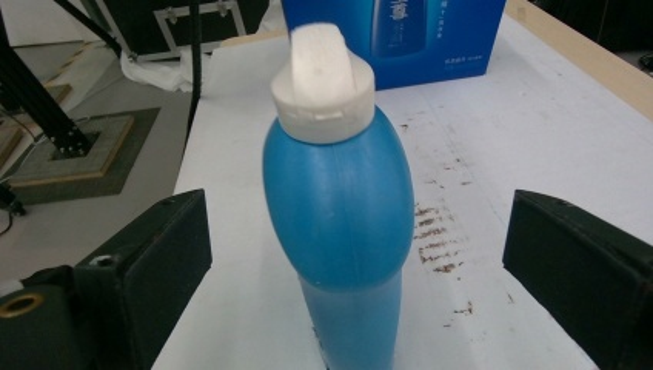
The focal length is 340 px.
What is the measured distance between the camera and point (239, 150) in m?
0.383

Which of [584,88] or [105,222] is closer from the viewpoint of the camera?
[584,88]

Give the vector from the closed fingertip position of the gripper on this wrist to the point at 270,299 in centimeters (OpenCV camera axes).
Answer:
(-5.1, 8.1, 14.2)

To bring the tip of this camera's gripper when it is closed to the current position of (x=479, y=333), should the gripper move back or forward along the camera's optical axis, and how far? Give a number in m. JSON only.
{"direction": "forward", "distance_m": 0.109}

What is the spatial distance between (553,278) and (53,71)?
2.844m

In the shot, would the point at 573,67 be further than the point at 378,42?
Yes

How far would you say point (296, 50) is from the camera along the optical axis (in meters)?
0.098

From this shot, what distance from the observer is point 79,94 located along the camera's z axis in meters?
1.880

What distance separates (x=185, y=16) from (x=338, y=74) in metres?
1.913

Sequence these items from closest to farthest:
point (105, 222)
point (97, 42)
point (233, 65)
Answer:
point (233, 65) < point (105, 222) < point (97, 42)

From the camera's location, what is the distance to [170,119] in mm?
1604

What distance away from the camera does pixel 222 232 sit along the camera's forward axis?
305mm

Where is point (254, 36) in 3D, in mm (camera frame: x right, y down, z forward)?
(-129, -269, 606)

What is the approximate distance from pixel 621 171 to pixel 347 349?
1.023 ft

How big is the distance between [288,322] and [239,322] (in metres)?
0.037

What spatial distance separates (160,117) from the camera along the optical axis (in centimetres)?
162.7

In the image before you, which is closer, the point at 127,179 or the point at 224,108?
the point at 224,108

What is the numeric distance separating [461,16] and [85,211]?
140.1 cm

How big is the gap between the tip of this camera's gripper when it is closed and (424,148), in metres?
0.261

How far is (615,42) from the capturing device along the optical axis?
63.31 inches

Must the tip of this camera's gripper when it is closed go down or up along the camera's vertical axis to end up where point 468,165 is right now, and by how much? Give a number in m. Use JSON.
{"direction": "up", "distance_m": 0.025}

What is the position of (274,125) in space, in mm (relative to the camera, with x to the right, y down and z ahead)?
(-18, -21, 117)

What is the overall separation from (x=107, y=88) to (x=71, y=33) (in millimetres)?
995

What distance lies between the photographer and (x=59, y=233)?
1.188m

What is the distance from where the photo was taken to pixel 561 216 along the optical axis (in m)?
0.077

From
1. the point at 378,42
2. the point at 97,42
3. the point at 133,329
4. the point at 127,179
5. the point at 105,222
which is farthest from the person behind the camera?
the point at 97,42

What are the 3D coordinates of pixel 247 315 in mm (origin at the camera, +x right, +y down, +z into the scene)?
(-59, 97, 249)
